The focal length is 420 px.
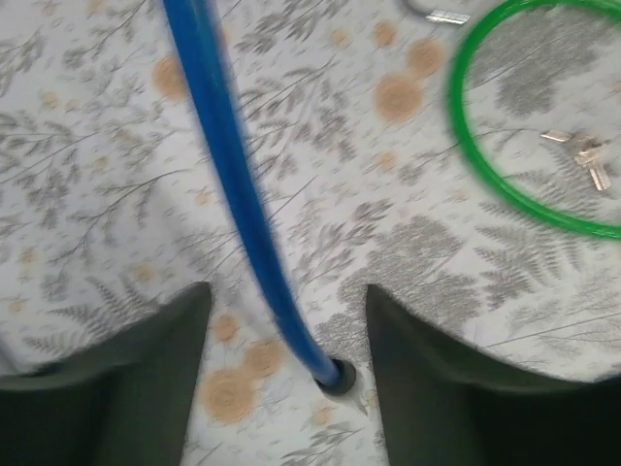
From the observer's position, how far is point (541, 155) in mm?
351

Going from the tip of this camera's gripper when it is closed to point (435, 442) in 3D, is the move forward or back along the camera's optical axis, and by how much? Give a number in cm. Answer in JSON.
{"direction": "back", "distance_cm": 5.1}

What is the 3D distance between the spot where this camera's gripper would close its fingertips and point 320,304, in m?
0.20

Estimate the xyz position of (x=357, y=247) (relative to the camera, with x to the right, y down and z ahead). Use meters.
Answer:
(0.038, 0.012, 0.343)

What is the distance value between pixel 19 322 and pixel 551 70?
0.49 m

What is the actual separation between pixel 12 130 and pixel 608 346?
20.65 inches

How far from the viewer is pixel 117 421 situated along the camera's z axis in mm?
87

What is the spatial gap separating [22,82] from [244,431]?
34.1 cm

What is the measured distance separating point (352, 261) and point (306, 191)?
0.07 meters

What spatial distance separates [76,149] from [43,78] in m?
0.07

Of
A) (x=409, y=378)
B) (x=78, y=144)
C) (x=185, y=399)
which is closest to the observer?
(x=409, y=378)

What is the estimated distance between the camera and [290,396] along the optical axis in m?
0.34

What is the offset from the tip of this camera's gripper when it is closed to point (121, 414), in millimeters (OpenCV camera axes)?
(-33, 19, -60)

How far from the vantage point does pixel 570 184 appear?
35.2cm

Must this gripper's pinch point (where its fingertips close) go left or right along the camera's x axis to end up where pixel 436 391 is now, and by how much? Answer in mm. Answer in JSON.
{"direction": "right", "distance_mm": 38}

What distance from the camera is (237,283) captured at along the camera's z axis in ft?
1.11

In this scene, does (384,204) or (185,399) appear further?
(384,204)

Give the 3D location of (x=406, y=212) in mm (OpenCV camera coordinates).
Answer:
(78, -17, 345)

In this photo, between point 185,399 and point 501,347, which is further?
point 501,347

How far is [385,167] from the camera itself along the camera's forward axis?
34.5 cm

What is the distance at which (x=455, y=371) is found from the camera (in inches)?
3.48

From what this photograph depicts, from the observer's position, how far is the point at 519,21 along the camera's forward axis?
0.35 meters

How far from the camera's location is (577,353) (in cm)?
34.8

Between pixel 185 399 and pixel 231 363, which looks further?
pixel 231 363

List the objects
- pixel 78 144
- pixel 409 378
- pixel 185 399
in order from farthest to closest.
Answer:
pixel 78 144 → pixel 185 399 → pixel 409 378

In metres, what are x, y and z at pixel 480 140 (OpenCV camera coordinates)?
(0.140, -0.076, 0.349)

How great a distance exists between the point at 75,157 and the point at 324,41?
0.745 ft
